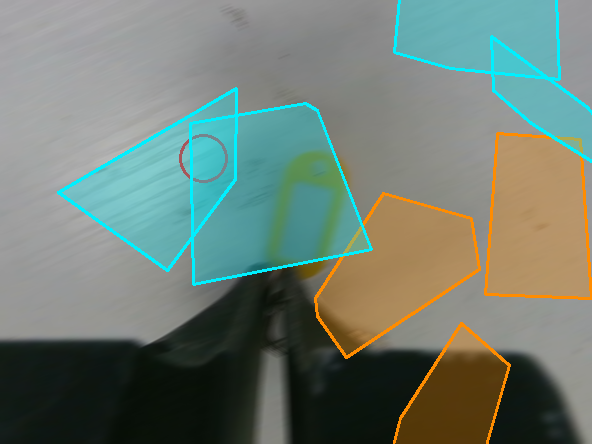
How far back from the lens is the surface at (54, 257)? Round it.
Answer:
14 cm.
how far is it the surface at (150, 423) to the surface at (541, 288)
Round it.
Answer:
18 cm.
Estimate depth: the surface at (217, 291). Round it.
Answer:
15 cm.
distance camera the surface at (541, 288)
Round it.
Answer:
17 cm.
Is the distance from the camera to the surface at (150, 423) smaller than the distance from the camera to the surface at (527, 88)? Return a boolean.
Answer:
True
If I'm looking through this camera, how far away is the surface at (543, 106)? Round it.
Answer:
15 cm.
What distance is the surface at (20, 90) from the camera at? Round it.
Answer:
13 cm.
